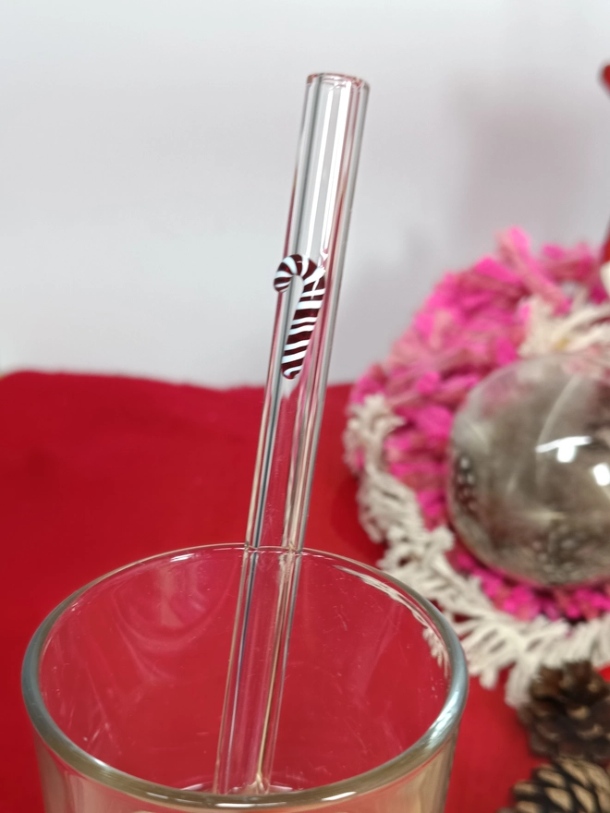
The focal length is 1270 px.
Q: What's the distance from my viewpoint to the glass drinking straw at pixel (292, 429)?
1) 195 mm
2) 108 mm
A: 1
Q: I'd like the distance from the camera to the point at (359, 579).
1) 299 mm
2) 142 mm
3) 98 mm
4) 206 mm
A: 4
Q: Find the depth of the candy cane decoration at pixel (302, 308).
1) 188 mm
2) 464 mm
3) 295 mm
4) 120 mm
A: 1
